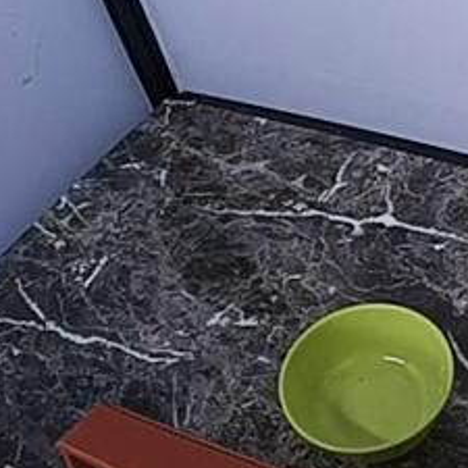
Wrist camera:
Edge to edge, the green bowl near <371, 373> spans 11 cm.
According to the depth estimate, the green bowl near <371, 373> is 48 cm from the camera.
